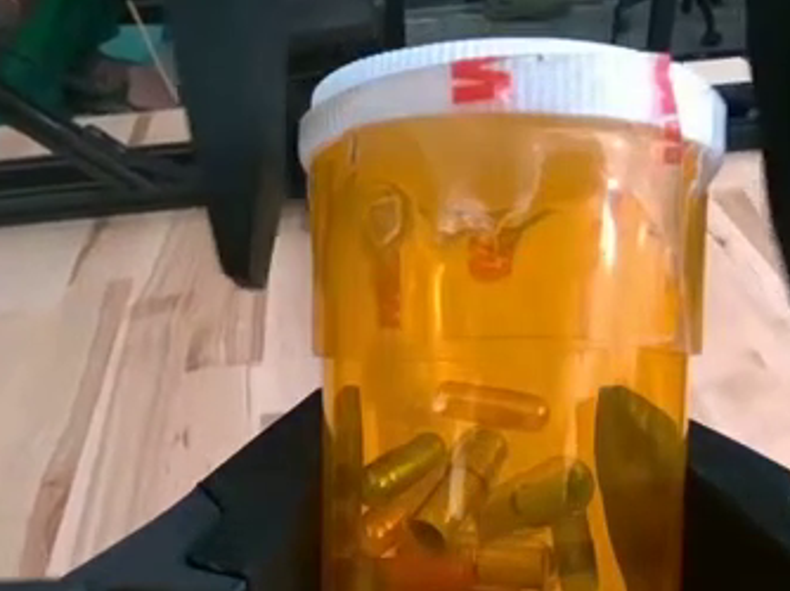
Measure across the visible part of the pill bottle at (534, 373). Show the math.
Real size ≈ 3.8 cm
Edges: (322, 373), (689, 373)
Apparent size = 689 - 322 = 367 px
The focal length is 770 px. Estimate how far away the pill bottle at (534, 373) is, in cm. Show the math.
Distance from the camera = focal length × real size / apparent size = 770 × 3.8 / 367 = 8.0 cm
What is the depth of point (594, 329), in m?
0.073
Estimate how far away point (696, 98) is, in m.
0.078
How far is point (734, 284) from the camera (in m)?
0.463
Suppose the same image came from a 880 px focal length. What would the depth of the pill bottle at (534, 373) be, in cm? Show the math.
Distance from the camera = focal length × real size / apparent size = 880 × 3.8 / 367 = 9.1 cm
